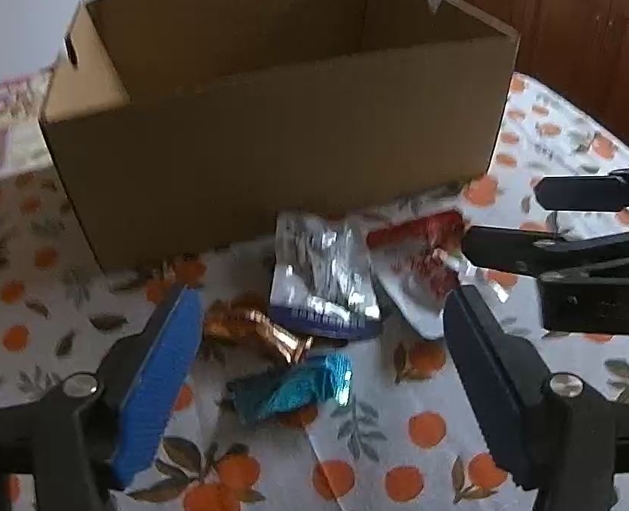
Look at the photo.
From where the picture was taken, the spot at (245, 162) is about 263 millimeters away.
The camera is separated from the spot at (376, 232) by 295 millimeters.
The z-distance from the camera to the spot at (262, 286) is 290 millimeters.
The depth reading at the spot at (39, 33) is 1566 millimeters.
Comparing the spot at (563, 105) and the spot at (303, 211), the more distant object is the spot at (563, 105).
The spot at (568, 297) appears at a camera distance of 135 millimeters.
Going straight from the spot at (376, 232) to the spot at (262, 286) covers 80 millimeters.
